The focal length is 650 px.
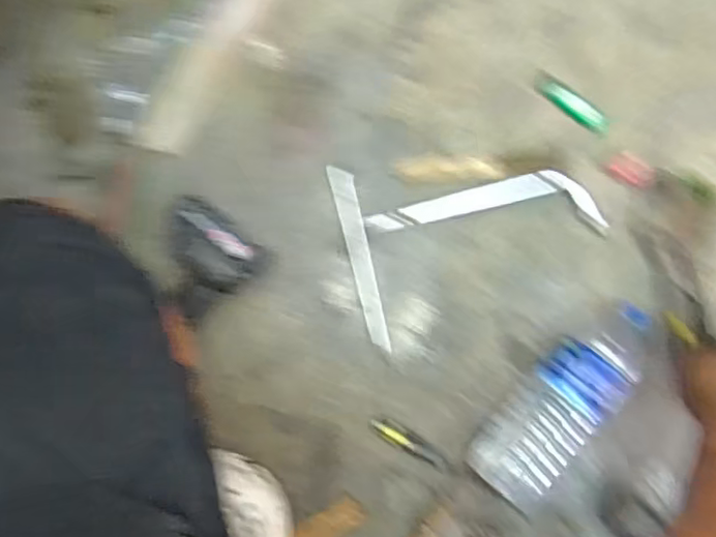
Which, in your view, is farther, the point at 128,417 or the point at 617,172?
the point at 617,172

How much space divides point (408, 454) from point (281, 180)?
0.36m

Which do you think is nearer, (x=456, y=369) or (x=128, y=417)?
(x=128, y=417)

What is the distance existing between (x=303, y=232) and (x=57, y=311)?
1.192 feet

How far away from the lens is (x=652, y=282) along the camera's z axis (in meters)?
0.76

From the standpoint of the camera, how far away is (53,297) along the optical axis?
0.46 metres

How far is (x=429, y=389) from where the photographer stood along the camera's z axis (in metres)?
0.77

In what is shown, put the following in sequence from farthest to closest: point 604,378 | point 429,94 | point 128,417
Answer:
point 429,94 → point 604,378 → point 128,417

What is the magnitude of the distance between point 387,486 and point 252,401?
0.19 meters

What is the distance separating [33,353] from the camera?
0.44m

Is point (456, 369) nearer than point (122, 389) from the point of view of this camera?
No

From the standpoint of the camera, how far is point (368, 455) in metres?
0.76

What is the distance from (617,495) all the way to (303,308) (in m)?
0.42

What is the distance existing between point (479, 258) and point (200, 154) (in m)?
0.36

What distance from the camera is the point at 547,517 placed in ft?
2.56

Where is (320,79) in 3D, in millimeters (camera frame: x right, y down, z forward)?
(-46, -230, 787)

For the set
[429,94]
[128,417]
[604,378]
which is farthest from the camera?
[429,94]

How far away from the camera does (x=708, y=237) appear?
754mm

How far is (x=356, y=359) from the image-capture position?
2.541ft

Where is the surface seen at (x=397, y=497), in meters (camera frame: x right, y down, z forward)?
(0.047, 0.270, 0.762)

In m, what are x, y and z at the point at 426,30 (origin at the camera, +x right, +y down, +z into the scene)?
(0.081, -0.284, 0.780)

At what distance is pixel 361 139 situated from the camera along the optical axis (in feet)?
2.58

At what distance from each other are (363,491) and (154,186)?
439 millimetres
